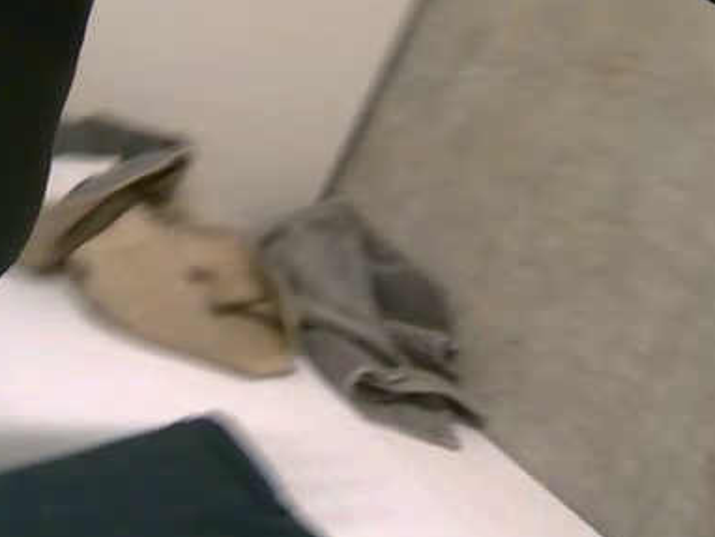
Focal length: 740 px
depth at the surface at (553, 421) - 72.9 cm
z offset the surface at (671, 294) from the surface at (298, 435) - 9.7 cm
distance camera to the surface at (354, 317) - 75.1 cm
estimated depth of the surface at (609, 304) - 70.8 cm
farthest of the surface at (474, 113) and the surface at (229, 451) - the surface at (474, 113)
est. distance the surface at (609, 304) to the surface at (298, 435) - 33.2 cm
